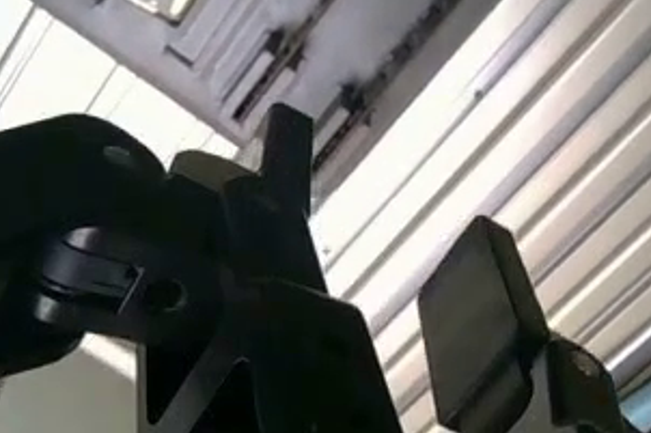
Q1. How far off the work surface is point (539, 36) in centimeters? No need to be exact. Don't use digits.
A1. zero centimetres

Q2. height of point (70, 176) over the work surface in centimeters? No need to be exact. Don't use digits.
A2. twenty-four centimetres

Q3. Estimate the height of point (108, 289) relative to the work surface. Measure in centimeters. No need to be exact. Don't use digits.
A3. twenty-five centimetres

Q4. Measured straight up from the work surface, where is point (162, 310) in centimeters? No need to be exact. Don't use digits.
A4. twenty-five centimetres

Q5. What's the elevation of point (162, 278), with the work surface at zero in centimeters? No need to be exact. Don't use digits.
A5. twenty-five centimetres

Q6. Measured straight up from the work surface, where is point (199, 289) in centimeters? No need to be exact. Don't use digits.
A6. twenty-five centimetres

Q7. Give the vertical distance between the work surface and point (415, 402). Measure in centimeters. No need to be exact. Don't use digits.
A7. zero centimetres

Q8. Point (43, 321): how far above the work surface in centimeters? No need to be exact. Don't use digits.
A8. twenty-six centimetres

